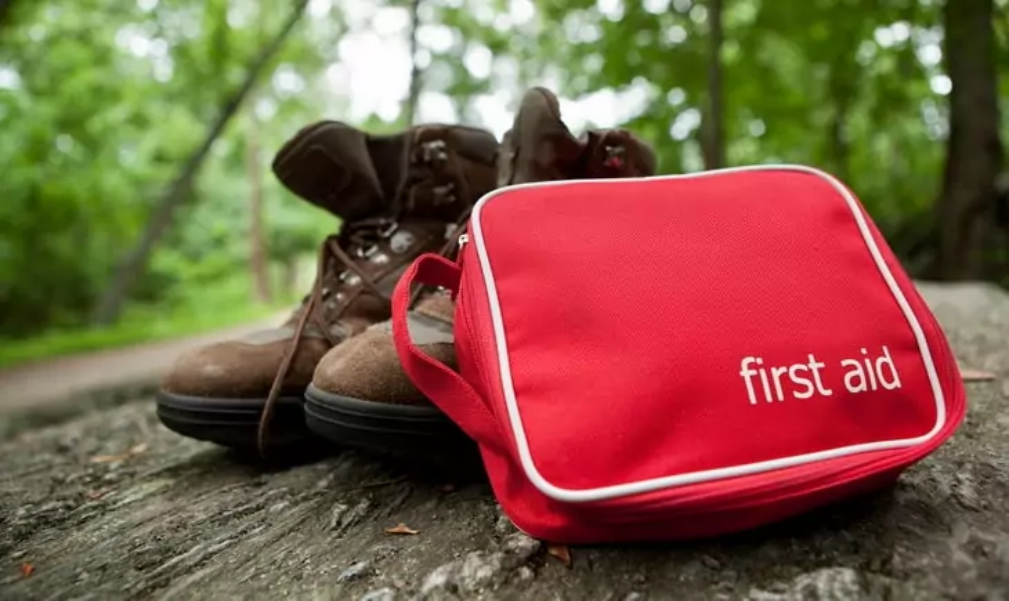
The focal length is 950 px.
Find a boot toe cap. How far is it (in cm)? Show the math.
Pixel: (373, 369)
Edges: (315, 373), (454, 365)
Apparent size = sqrt((454 - 315)**2 + (373 - 365)**2) = 139 px
True size ~ 7.6 cm
Depth = focal length * true size / apparent size = 950 * 7.6 / 139 = 51.9 cm
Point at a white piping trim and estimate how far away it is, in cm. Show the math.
Pixel: (719, 471)
Edges: (499, 355), (930, 355)
Apparent size = 930 - 499 = 431 px
True size ~ 18.0 cm
Depth = focal length * true size / apparent size = 950 * 18.0 / 431 = 39.7 cm
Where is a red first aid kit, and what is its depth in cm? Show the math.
Pixel: (684, 353)
Edges: (398, 344), (954, 361)
Apparent size = sqrt((954 - 398)**2 + (361 - 344)**2) = 556 px
True size ~ 25.7 cm
Depth = focal length * true size / apparent size = 950 * 25.7 / 556 = 43.9 cm
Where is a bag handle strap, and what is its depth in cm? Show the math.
Pixel: (433, 368)
Edges: (409, 267), (483, 445)
Apparent size = sqrt((483 - 409)**2 + (445 - 267)**2) = 193 px
True size ~ 9.5 cm
Depth = focal length * true size / apparent size = 950 * 9.5 / 193 = 46.8 cm
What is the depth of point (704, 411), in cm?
41.7
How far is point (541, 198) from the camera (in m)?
0.483
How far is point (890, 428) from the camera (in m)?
0.431
